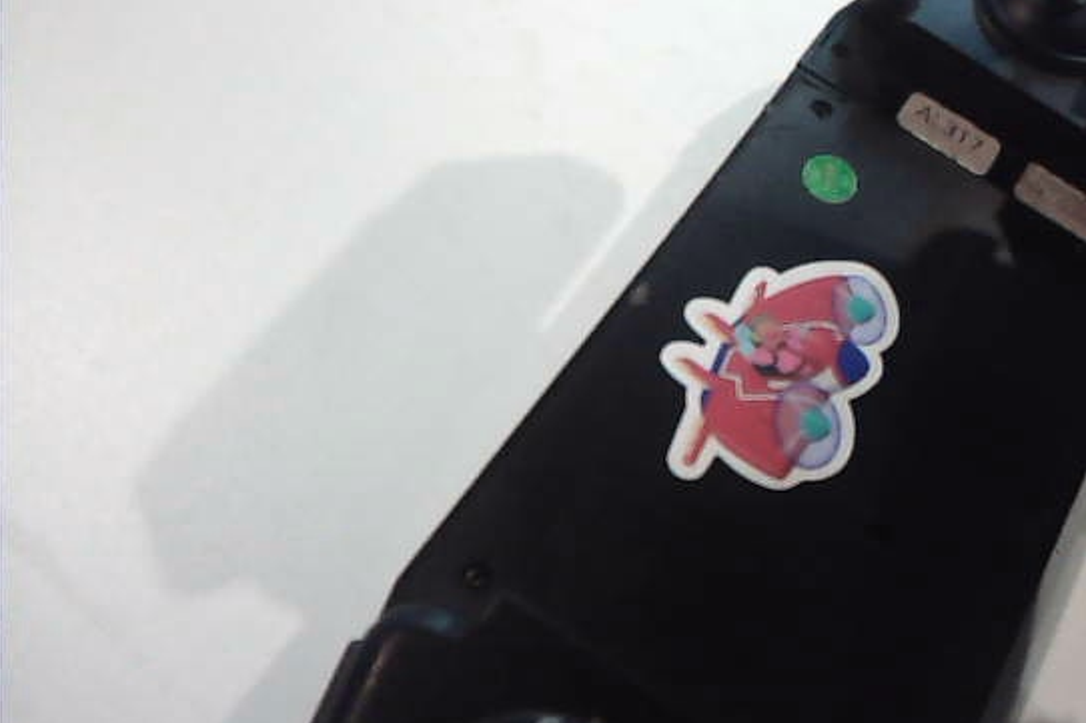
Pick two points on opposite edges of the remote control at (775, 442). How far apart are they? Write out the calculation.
Actual size ≈ 8.0 cm
Opposite edges: (608, 313), (1020, 632)
Size in the image = √((1020 - 608)² + (632 - 313)²) = 521 px
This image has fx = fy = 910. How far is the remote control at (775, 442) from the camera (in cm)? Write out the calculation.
Distance = focal length × actual size / size in the image = 910 × 8.0 / 521 = 14.0 cm
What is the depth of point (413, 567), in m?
0.12
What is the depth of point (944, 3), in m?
0.17
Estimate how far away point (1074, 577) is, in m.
0.18
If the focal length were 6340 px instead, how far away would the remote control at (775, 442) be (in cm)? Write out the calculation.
Distance = focal length × actual size / size in the image = 6340 × 8.0 / 521 = 97.4 cm
